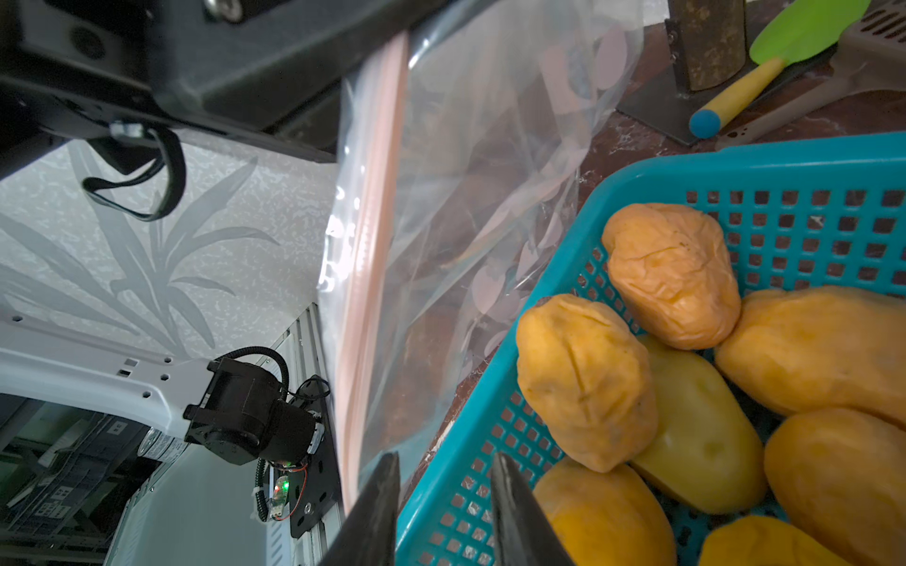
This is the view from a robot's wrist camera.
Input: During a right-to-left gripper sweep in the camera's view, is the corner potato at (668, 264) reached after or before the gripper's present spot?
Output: before
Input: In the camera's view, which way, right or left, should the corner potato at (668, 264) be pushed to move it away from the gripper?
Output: right
